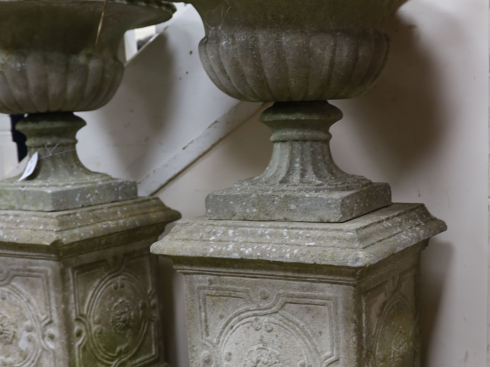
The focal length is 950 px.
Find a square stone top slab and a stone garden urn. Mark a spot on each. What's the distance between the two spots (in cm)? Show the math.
Square stone top slab: at (305, 237), depth ~ 145.4 cm
Stone garden urn: at (301, 265), depth ~ 145.2 cm
Offset in the image plane ~ 4.3 cm
Depth offset = 145.4 - 145.2 = 0.2 cm
Total distance = sqrt(offset in the image plane**2 + depth offset**2) = sqrt(4.3**2 + 0.2**2) = 4.3 cm
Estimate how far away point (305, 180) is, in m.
1.545
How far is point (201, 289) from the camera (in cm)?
157.9
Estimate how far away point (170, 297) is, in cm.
204.6
